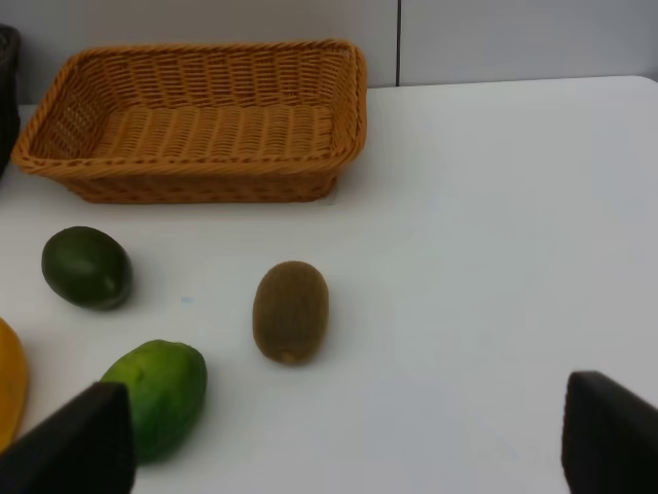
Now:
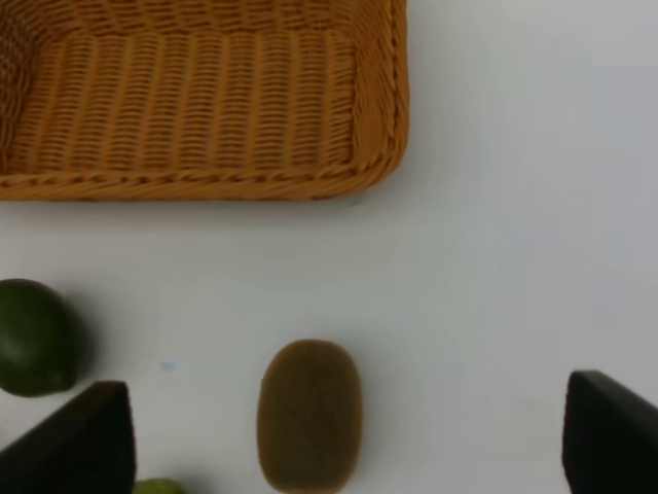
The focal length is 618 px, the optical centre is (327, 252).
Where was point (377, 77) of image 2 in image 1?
[346, 118]
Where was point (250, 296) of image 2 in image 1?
[251, 257]
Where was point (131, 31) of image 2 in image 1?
[176, 105]
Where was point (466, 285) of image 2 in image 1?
[409, 247]
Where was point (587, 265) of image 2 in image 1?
[495, 234]
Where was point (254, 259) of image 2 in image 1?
[255, 236]
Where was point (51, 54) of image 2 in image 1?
[118, 118]
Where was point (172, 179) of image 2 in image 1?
[205, 161]
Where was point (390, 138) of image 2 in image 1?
[352, 140]
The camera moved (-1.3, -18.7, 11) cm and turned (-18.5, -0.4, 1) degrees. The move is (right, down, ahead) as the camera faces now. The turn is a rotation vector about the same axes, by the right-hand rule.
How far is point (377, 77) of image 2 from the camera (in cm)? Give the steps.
In image 1: (346, 118)
Lens distortion: small
Without the rotation = (346, 118) rotated by (18.5, 0.4, -1) degrees = (349, -116)
Parallax in y = -116 - 77 = -193 px
Pixels from centre = -116 - 252 = -368 px
Depth = (focal length * move down - pixels from centre * move ahead) / parallax = (618 * (-18.7) - (-368) * 11) / (-193) = (-11556.6 - (-4048)) / (-193) = -7508.6 / (-193) = 38.9 cm
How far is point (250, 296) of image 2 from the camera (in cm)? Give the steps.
In image 1: (251, 257)
Lens distortion: small
Without the rotation = (251, 257) rotated by (18.5, 0.4, -1) degrees = (250, 52)
Parallax in y = 52 - 296 = -244 px
Pixels from centre = 52 - 252 = -200 px
Depth = (focal length * move down - pixels from centre * move ahead) / parallax = (618 * (-18.7) - (-200) * 11) / (-244) = (-11556.6 - (-2200)) / (-244) = -9356.6 / (-244) = 38.3 cm
